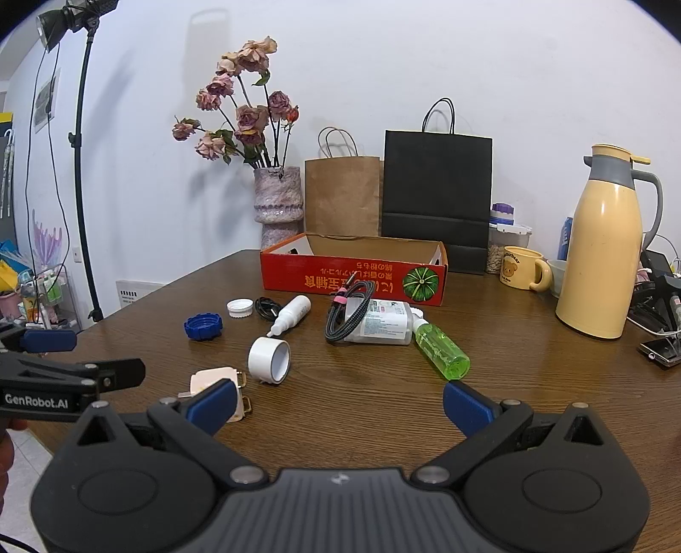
Question: Which is the closer of the two, the spot at [379, 123] or the spot at [578, 497]?
Answer: The spot at [578, 497], by the look of it.

Question: Work out how far the spot at [590, 264] is from the camera's viewpoint. Round it.
Answer: Estimated at 38 cm.

Question: Relative to the camera, is the spot at [360, 466] nearer than the spot at [332, 292]? Write 1 for yes and 0 for no.
Answer: 1

